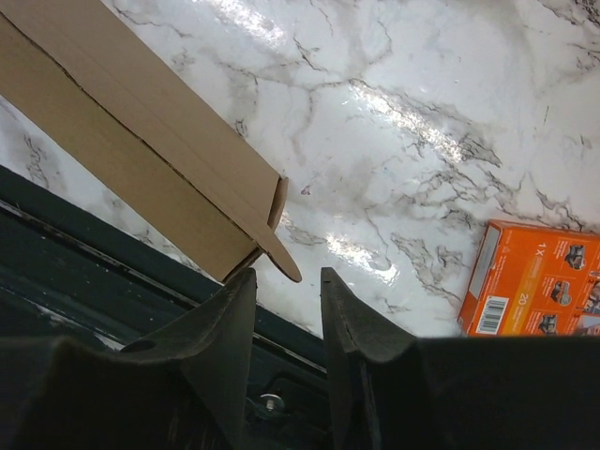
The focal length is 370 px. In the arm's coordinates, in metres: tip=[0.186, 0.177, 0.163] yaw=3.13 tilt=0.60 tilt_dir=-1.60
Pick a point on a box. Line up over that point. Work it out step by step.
Box: at (534, 285)
Going straight down, the gripper lands at: (292, 200)
Gap right in the image ~ 0.194 m
Gap up in the image ~ -0.068 m
Image right, in the arm's axes = (cos(yaw), sin(yaw)) = (cos(3.13), sin(3.13)) = (-1.000, 0.012)
Image up, in the arm's axes = (-sin(yaw), cos(yaw)) = (-0.012, -1.000)
Move = gap right * image right + gap up * image up = 0.194 * (-1.000, 0.012) + (-0.068) * (-0.012, -1.000) = (-0.193, 0.070) m
Goal = tip + move = (0.186, 0.177) + (-0.193, 0.070) = (-0.007, 0.247) m
Distance to move = sqrt((-0.193)**2 + 0.070**2) = 0.205 m
Lined up to begin with (within 0.02 m)? 0.205 >= 0.02, so no
